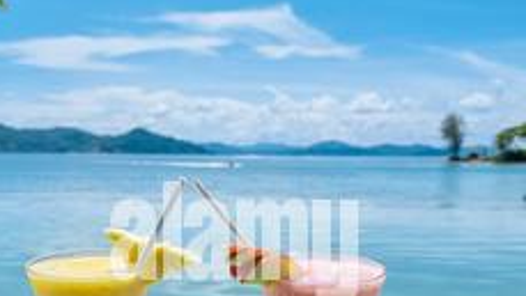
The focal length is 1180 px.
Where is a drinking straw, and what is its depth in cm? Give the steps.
Position in the image: (159, 226)
Endpoints: (136, 274), (182, 177)
Size in the image = sqrt((182 - 136)^2 + (274 - 177)^2) = 107 px
True size ≈ 8.1 cm
Distance from the camera = focal length * true size / size in the image = 1180 * 8.1 / 107 = 89.3 cm
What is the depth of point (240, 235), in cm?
88.7
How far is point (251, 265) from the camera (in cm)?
88.0
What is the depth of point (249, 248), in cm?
87.8
